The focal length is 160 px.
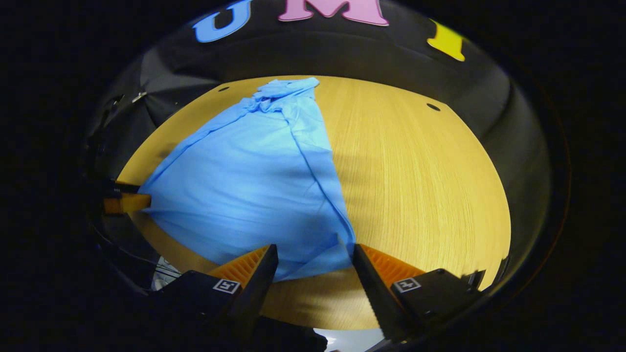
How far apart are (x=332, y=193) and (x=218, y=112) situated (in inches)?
15.63

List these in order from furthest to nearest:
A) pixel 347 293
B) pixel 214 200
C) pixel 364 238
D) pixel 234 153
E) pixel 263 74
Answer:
pixel 263 74, pixel 234 153, pixel 214 200, pixel 364 238, pixel 347 293

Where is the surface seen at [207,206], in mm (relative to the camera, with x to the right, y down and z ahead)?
(-129, 36, 157)

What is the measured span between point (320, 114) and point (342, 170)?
0.488 feet

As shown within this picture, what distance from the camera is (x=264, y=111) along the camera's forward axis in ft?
0.915

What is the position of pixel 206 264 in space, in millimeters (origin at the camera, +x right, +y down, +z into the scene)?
(-116, 104, 116)

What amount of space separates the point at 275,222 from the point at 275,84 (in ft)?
1.673

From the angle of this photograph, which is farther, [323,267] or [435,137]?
[435,137]

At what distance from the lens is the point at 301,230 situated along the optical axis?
143 mm

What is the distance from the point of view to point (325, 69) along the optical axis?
1.562 feet

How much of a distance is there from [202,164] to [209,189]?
63 mm

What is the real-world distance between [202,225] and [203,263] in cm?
5.1

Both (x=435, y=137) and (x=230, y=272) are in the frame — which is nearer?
(x=230, y=272)

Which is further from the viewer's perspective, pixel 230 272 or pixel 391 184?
pixel 391 184

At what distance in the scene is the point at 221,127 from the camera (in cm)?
26.1

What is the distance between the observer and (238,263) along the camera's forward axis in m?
0.095

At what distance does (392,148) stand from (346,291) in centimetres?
22.7

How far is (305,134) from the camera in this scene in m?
0.229

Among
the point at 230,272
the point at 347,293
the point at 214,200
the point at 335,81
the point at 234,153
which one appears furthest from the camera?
the point at 335,81

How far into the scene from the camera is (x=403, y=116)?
0.963 ft

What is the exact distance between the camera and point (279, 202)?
0.531ft

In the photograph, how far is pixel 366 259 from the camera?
0.105 m

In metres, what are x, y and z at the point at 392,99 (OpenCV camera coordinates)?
(0.235, -0.273, 0.365)
